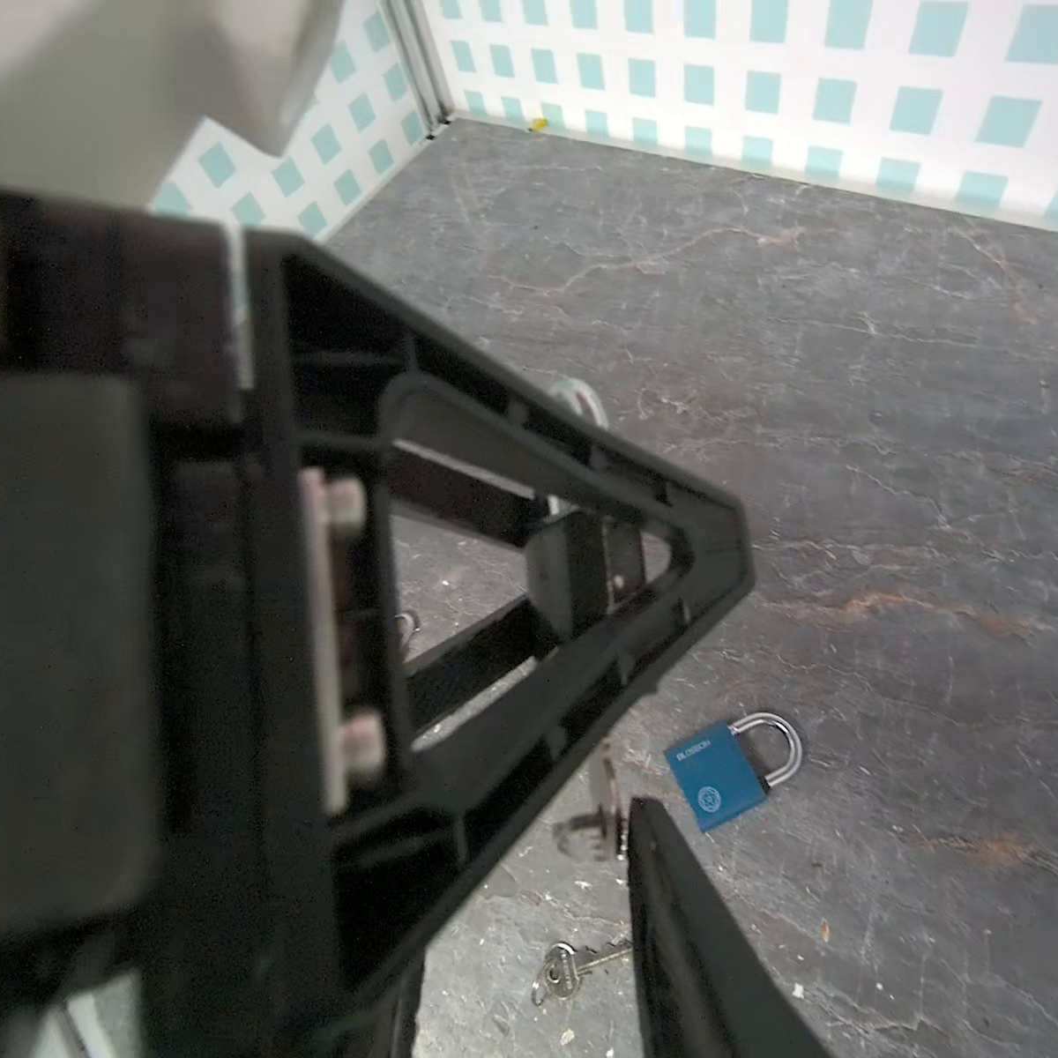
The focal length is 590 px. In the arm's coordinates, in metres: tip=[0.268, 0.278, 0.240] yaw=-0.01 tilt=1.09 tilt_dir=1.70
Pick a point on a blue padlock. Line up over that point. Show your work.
Blue padlock: pixel (716, 777)
Where the gripper would land: (521, 844)
Offset right in the picture ~ 0.043 m
Offset up in the picture ~ 0.048 m
Picture right, in the arm's axes = (cos(yaw), sin(yaw)) = (cos(-0.01), sin(-0.01)) = (1.000, -0.010)
Picture up, in the arm's axes = (-sin(yaw), cos(yaw)) = (0.010, 1.000)
Move = offset right * picture right + offset up * picture up = 0.043 * (1.000, -0.010) + 0.048 * (0.010, 1.000) = (0.043, 0.048) m
Target = tip + move = (0.268, 0.278) + (0.043, 0.048) = (0.311, 0.326) m
Length of the move = sqrt(0.043**2 + 0.048**2) = 0.064 m
Lined up already (within 0.02 m)? 0.064 >= 0.02, so no
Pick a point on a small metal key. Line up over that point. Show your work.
Small metal key: pixel (563, 972)
Where the gripper would land: (521, 844)
Offset right in the picture ~ -0.039 m (measured parallel to the ground, though from here the point appears right of the landing spot)
Offset up in the picture ~ -0.022 m
Picture right, in the arm's axes = (cos(yaw), sin(yaw)) = (cos(-0.01), sin(-0.01)) = (1.000, -0.010)
Picture up, in the arm's axes = (-sin(yaw), cos(yaw)) = (0.010, 1.000)
Move = offset right * picture right + offset up * picture up = -0.039 * (1.000, -0.010) + (-0.022) * (0.010, 1.000) = (-0.039, -0.022) m
Target = tip + move = (0.268, 0.278) + (-0.039, -0.022) = (0.229, 0.256) m
Length of the move = sqrt((-0.039)**2 + (-0.022)**2) = 0.045 m
Lined up already (within 0.02 m)? 0.045 >= 0.02, so no
